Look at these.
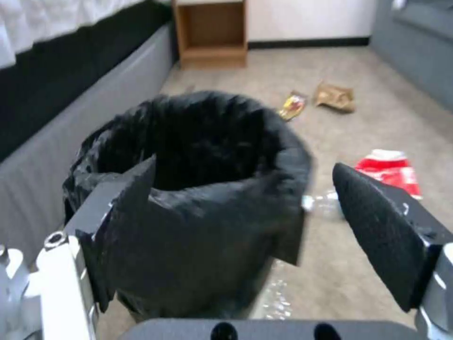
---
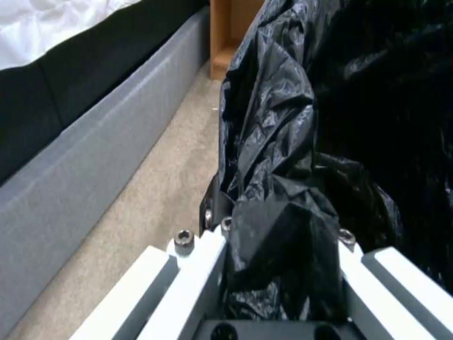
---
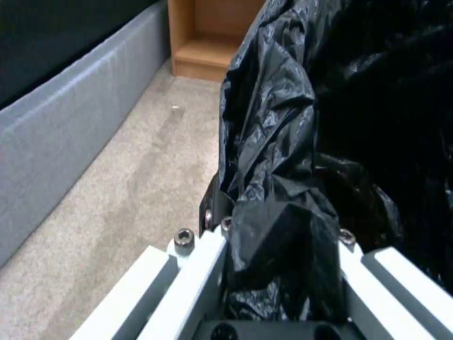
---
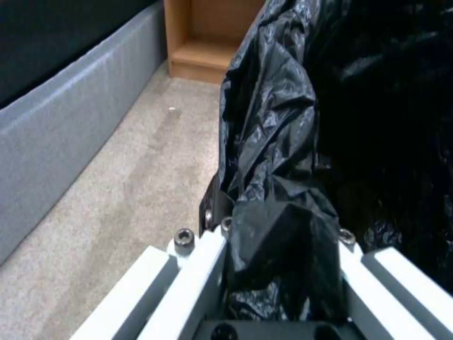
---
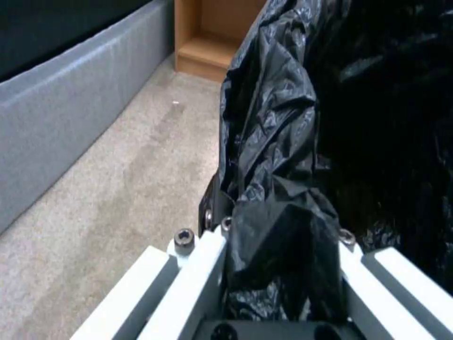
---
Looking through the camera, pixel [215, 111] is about 31.8 in away.
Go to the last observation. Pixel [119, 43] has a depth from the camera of 25.7 in.
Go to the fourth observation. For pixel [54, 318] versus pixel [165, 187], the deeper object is pixel [165, 187].
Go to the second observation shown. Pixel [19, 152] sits 14.9 in from the camera.
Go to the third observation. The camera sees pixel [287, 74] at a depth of 5.0 in.
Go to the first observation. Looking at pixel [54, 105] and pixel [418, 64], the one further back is pixel [418, 64].
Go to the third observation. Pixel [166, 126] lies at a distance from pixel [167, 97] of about 5.9 in.
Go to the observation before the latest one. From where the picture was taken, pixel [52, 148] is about 19.8 in away.
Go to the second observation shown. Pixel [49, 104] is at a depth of 16.3 in.
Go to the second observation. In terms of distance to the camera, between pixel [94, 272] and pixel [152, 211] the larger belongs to pixel [152, 211].
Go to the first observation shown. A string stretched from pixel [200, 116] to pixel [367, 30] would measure 63.7 in.
